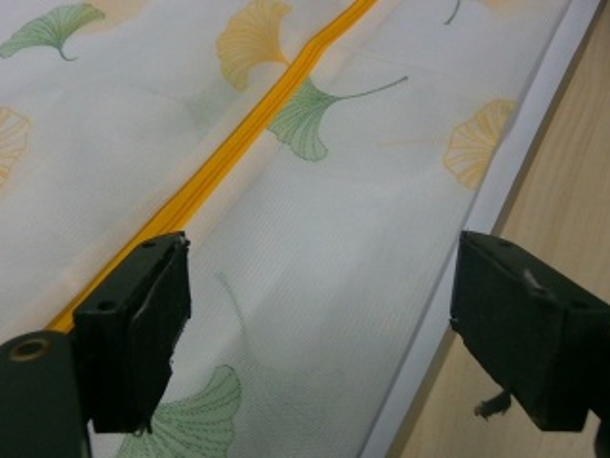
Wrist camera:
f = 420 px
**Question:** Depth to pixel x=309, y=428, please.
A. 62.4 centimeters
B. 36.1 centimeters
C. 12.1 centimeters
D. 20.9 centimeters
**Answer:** C

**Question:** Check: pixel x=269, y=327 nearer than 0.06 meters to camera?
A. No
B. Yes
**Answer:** A

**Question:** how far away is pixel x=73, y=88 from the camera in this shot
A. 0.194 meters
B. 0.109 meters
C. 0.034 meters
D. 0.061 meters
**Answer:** A

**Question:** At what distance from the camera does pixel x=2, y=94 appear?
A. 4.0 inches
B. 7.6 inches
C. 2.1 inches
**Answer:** B

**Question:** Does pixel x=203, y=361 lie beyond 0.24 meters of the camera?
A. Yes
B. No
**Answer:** B

